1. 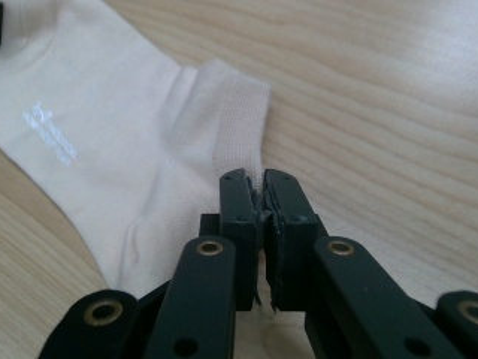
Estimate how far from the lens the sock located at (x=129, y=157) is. Somewhere near 11.5 cm.
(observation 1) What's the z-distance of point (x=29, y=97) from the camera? Close to 14.6 cm.
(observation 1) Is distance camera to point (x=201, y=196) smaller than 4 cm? no
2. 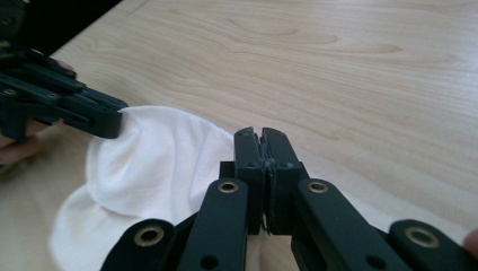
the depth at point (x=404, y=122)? Maybe 15.3 cm.
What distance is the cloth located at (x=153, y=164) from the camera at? About 17.0 cm from the camera.
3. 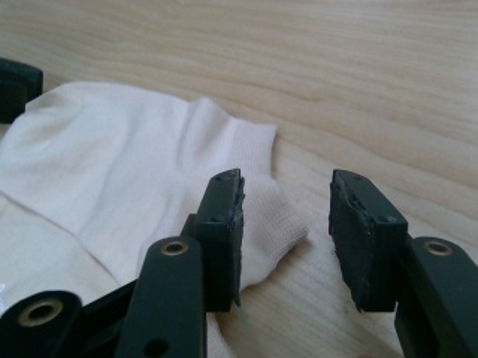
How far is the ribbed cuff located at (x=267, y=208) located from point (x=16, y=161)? Approximately 14.7 cm.
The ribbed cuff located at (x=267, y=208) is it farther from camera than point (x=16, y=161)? no
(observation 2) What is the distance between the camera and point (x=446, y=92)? Its depth is about 15.6 cm.
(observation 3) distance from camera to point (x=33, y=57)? Estimated at 25.8 cm.
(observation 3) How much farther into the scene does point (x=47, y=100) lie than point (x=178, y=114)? That's about 3.7 cm.
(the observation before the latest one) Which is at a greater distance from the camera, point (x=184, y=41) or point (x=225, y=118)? Point (x=184, y=41), by depth.
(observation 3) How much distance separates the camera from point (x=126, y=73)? Looks like 21.1 cm.
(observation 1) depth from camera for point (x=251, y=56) Looks like 15.5 cm.
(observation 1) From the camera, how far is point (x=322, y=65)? I'd estimate 15.0 cm.
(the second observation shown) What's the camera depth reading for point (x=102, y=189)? Roughly 18.4 cm from the viewpoint.
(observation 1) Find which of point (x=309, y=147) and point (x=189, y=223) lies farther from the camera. Point (x=309, y=147) is deeper.
